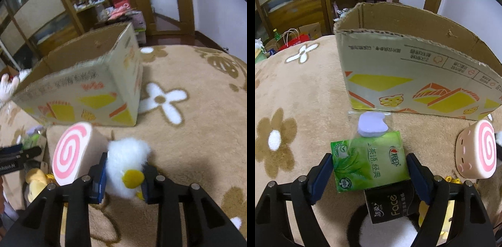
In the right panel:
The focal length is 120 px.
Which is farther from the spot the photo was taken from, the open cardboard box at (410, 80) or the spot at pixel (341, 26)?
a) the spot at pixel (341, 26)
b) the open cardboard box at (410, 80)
b
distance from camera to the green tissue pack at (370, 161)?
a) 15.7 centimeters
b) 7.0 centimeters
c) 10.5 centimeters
c
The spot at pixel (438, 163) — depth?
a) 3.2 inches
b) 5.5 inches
b
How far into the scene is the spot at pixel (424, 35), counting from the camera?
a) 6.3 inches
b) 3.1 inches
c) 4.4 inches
a
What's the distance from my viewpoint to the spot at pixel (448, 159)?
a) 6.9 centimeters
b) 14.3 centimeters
b
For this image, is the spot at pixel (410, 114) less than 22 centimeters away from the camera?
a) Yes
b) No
a
